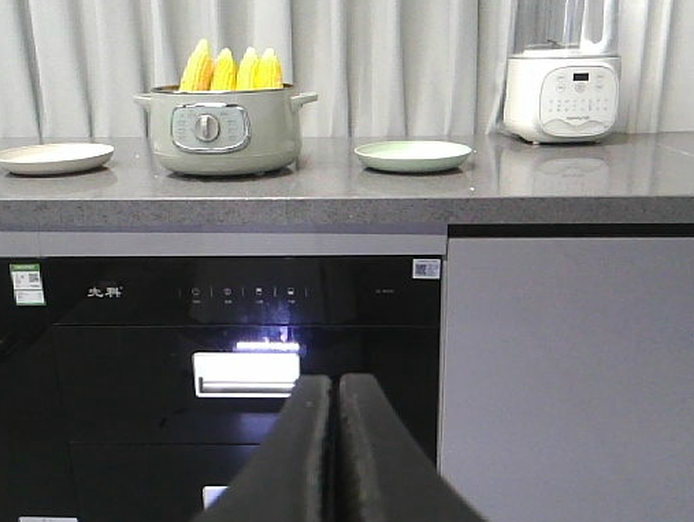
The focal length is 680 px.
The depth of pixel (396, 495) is 8.0 centimetres.
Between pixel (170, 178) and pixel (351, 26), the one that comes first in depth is pixel (170, 178).
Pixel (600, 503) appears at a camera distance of 110.2 centimetres.
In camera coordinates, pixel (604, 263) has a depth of 96.8 centimetres.
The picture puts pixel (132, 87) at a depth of 154.5 centimetres.
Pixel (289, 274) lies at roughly 99.8 centimetres from the camera.
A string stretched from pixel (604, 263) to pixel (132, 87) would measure 110.3 centimetres.
